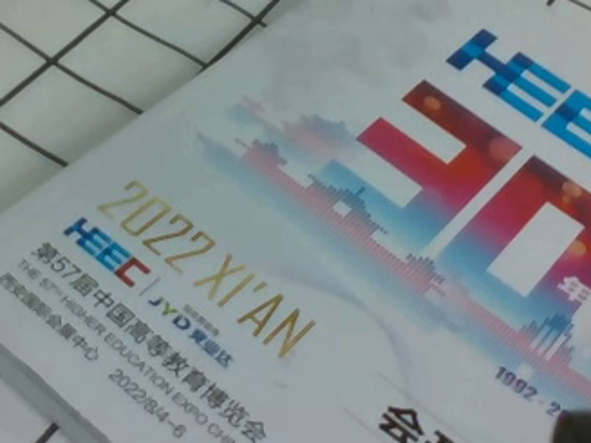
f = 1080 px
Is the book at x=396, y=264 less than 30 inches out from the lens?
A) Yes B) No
A
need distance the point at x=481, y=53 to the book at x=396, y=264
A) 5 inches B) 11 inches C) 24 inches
A
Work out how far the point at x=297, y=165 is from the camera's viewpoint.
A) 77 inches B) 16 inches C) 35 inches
B
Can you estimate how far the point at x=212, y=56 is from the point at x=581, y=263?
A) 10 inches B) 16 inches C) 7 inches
C
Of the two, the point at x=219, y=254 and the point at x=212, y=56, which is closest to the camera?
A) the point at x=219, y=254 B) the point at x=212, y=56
A
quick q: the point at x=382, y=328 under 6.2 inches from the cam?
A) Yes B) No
B
